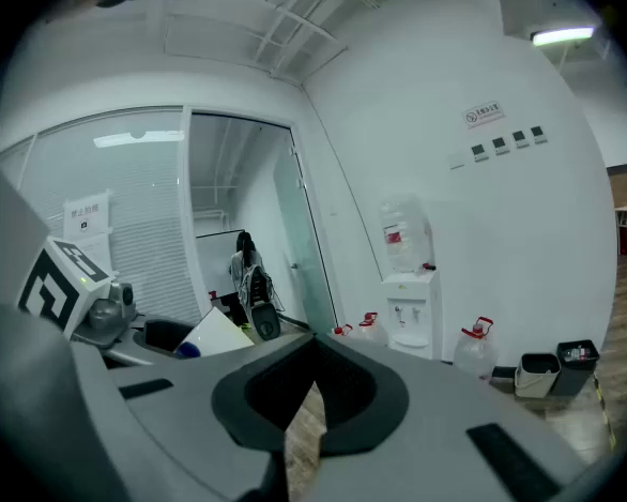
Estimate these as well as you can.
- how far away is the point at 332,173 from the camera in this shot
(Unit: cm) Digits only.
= 145.0
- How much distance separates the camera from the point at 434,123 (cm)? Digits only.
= 71.5
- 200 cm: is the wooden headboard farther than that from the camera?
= not in the image
